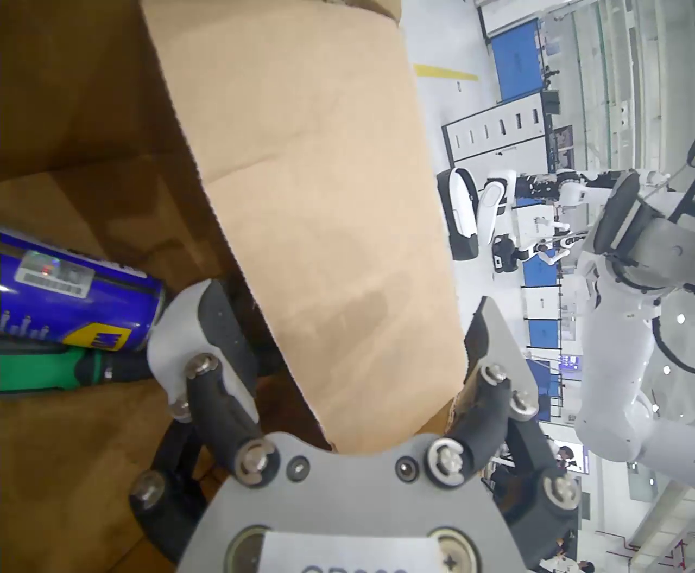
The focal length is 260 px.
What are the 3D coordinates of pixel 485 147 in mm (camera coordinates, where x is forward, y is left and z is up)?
(2446, -1259, 1338)

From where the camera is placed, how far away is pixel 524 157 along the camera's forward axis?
230.0cm

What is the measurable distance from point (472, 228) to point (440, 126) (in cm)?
129.8

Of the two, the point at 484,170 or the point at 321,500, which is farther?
the point at 484,170

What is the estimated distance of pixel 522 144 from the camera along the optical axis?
7.424 feet

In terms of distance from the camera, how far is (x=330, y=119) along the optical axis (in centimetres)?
10.5

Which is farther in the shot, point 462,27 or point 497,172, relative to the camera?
point 462,27

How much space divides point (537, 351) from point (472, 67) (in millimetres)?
6181

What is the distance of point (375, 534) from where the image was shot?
0.05 metres

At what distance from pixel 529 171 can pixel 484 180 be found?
1.273 ft

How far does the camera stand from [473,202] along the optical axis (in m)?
2.03

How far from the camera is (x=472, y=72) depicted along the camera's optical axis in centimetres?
383.5

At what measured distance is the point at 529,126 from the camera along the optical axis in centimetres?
216.8

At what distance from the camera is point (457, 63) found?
3.26m

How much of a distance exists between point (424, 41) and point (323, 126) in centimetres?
338.9

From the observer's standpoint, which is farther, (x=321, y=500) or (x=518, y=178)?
(x=518, y=178)

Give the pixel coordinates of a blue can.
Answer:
(71,309)

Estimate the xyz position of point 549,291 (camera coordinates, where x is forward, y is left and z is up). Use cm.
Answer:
(579.8, -445.3, -11.7)
